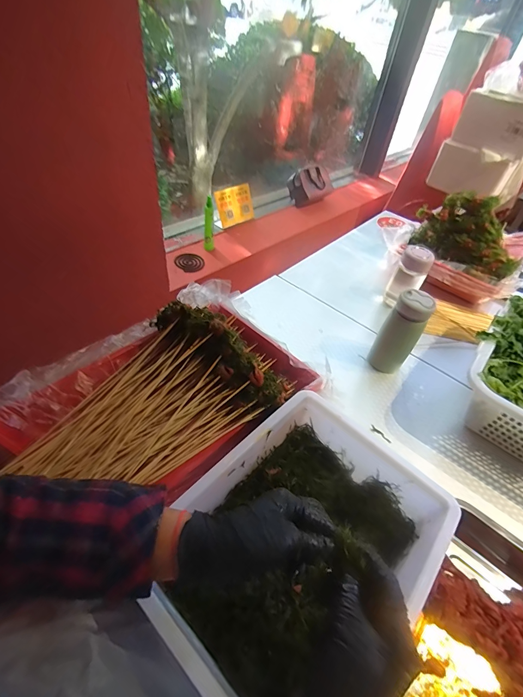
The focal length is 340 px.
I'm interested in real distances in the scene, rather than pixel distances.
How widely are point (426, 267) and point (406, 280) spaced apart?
0.152ft

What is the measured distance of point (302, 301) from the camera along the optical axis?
77.0 centimetres

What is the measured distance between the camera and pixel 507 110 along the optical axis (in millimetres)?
1226

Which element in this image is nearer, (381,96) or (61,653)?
(61,653)

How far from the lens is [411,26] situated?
1529 mm

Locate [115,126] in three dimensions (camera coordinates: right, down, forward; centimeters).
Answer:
(-28.3, -42.9, 65.6)

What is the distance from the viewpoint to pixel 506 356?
55.9 centimetres

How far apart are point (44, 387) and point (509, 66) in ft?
5.799

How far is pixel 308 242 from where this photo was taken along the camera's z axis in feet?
5.125

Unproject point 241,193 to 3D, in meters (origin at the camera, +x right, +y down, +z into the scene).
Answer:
(-0.087, -0.661, 1.446)

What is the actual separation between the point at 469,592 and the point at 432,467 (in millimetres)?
166

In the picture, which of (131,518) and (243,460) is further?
(243,460)

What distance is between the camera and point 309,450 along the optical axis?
49.5 centimetres

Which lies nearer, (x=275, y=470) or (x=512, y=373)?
(x=275, y=470)

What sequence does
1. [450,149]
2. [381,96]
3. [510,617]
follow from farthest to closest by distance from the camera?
[381,96]
[450,149]
[510,617]

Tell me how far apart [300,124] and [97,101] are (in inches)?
86.13

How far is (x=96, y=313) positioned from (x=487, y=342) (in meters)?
0.796

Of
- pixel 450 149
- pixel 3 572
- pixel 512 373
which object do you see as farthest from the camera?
pixel 450 149

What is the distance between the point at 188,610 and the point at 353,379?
0.431 meters

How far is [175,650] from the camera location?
11.30 inches

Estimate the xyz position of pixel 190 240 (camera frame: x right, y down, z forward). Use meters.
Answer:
(-0.283, -0.431, 1.358)

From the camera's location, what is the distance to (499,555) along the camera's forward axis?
44.9 cm

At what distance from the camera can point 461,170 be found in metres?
1.417
